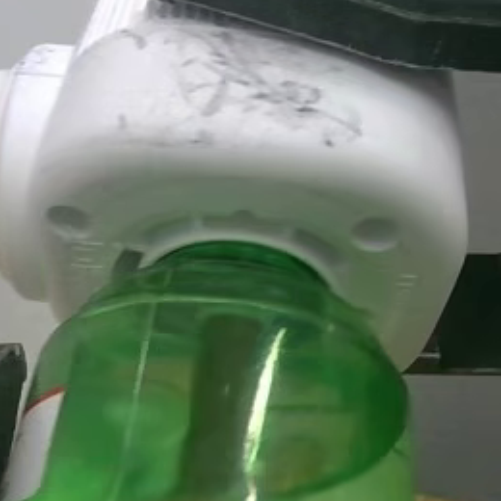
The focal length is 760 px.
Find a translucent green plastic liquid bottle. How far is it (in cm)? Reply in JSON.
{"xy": [210, 500], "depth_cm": 6.5}
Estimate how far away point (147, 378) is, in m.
0.072
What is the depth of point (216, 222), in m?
0.082
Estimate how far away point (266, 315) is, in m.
0.073
